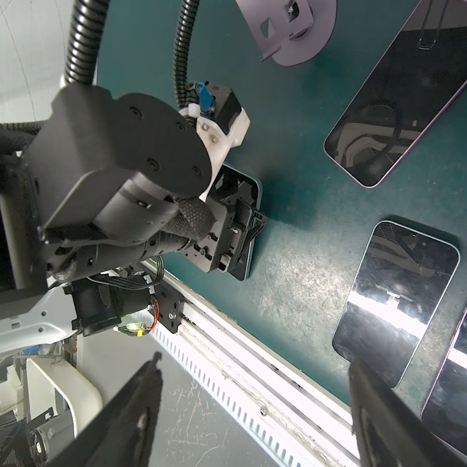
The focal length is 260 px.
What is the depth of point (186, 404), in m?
0.464
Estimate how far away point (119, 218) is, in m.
0.129
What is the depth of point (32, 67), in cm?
52.3
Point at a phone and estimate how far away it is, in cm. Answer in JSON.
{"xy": [450, 36], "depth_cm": 21.2}
